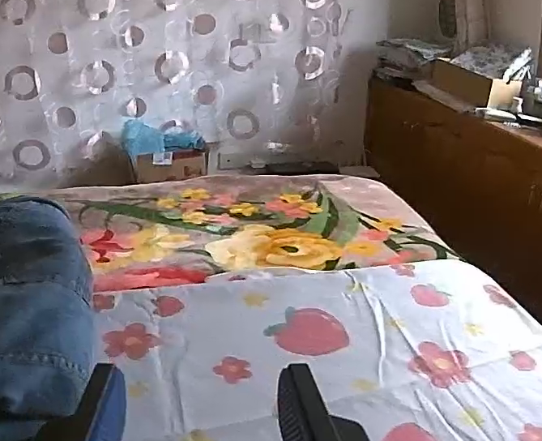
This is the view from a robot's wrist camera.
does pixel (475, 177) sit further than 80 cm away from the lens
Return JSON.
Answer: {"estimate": true}
